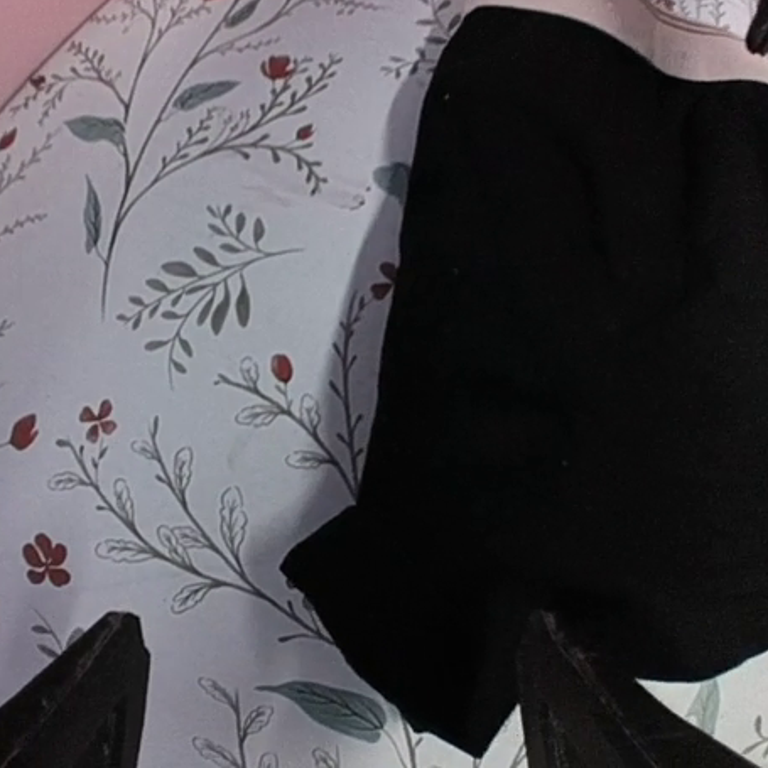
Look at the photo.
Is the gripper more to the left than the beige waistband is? Yes.
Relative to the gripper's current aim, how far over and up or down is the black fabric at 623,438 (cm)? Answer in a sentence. In its own frame, the gripper should go toward the black fabric at 623,438 by 7.4 cm to the right and 1.1 cm up.
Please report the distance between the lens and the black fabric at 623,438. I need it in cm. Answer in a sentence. Measured from the camera, the black fabric at 623,438 is 13.3 cm away.
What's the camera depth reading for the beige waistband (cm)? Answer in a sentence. Measured from the camera, the beige waistband is 15.9 cm away.
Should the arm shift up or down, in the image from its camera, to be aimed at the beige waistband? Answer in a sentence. In the wrist camera frame, the gripper points at the beige waistband by going up.
